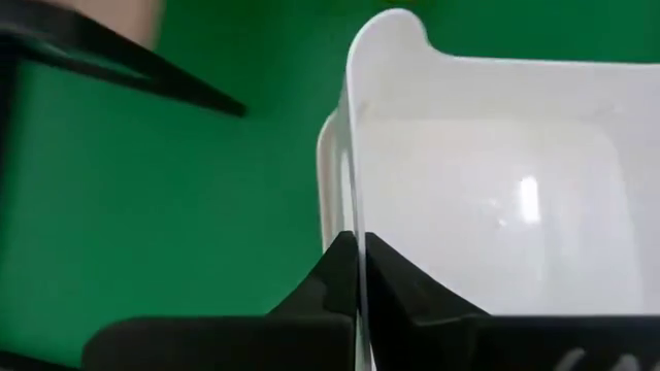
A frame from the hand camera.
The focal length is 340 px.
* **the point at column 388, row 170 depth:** 17 centimetres
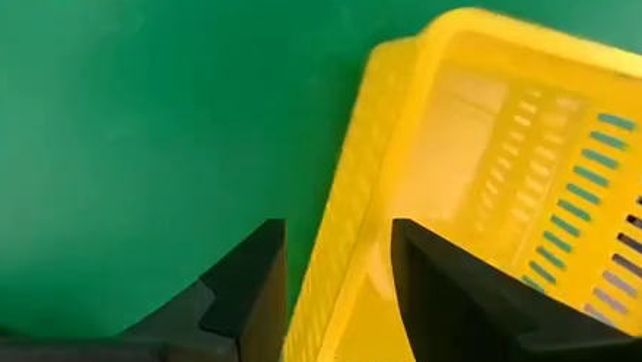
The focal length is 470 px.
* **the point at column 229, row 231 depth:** 17 centimetres
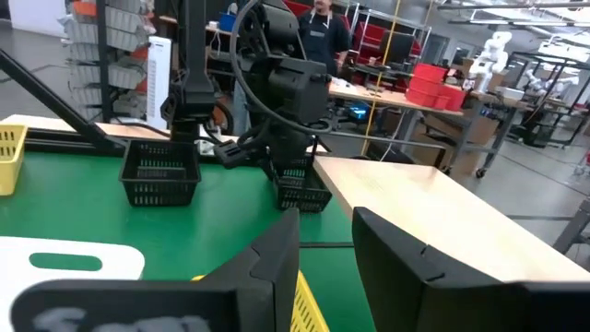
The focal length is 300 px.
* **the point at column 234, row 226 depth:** 45 centimetres
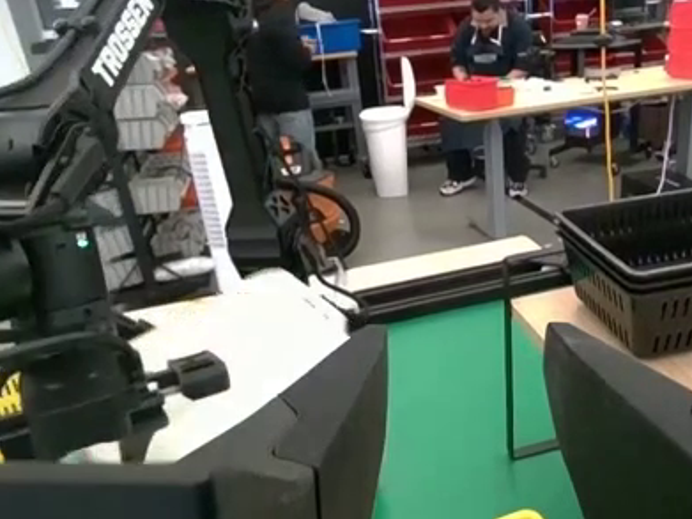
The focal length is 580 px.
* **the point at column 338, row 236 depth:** 284 centimetres
